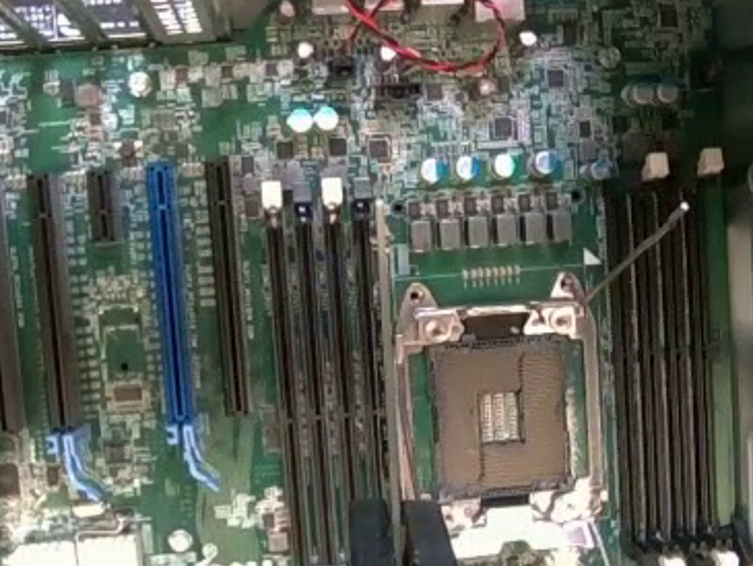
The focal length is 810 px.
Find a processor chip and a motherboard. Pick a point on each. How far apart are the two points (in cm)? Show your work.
Processor chip: pixel (500, 393), depth ≈ 30.3 cm
Motherboard: pixel (188, 300), depth ≈ 29.4 cm
Gap across the image ≈ 12.0 cm
Depth gap = 30.3 - 29.4 = 0.9 cm
Straight-line distance = √(gap across the image² + depth gap²) = √(12.0² + 0.9²) = 12.0 cm
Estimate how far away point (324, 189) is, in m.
0.277
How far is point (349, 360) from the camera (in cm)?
29.7
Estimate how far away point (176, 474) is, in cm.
29.8
